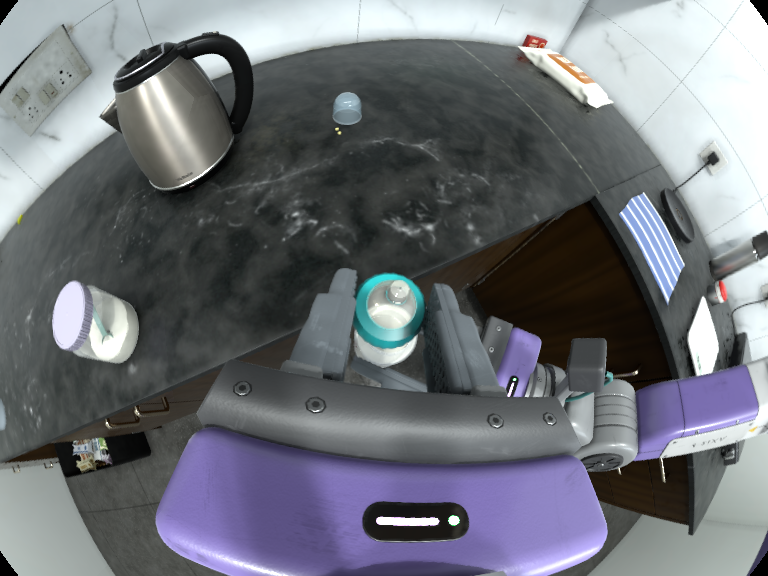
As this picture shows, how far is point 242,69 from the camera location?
0.832ft

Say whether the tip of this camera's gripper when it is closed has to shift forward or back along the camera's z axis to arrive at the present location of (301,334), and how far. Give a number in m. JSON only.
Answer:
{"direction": "back", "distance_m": 0.061}

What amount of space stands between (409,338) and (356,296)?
1.43 inches

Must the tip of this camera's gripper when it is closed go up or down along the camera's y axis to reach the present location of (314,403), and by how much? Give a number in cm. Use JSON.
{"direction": "down", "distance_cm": 2.0}

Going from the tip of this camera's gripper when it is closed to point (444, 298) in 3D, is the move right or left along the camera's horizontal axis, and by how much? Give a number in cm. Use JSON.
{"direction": "right", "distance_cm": 2.5}

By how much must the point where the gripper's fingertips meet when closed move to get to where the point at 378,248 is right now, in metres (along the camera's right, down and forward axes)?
(-0.010, -0.052, 0.170)

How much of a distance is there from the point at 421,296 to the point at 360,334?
3.9 cm

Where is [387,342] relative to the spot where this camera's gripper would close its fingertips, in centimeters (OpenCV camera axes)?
(-0.2, 2.3, -0.9)

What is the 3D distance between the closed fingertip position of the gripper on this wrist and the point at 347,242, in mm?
184

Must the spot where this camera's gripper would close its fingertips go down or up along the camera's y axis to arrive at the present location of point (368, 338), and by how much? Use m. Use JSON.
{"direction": "down", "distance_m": 0.021}

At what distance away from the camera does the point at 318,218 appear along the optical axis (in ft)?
1.07

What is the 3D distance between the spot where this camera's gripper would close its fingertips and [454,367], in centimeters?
6.8

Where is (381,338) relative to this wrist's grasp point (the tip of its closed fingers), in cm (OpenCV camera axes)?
(-0.5, 2.0, -1.0)

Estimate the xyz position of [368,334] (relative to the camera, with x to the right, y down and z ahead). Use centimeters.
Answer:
(-0.8, 2.4, 14.4)

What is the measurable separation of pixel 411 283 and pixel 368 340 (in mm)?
39

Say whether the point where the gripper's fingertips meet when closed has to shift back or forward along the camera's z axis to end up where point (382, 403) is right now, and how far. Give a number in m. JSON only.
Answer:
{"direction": "back", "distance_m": 0.092}

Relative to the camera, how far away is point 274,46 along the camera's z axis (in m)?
0.42

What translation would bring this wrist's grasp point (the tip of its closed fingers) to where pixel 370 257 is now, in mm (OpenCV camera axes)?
(-19, -41, 165)

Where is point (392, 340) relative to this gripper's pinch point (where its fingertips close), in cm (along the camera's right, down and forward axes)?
(0.0, 2.1, -1.0)

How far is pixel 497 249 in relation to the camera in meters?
0.62
